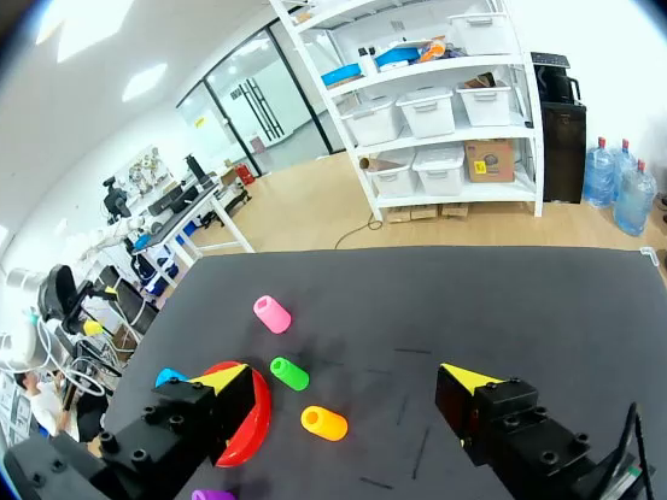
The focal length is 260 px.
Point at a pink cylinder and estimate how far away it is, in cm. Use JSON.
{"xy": [267, 309], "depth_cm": 36.6}
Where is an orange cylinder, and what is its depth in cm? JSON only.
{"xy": [323, 423], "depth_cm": 22.4}
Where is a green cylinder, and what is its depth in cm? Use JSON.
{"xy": [286, 371], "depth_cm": 28.6}
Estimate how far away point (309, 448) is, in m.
0.253
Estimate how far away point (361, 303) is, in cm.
37.8
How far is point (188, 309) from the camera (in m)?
0.570
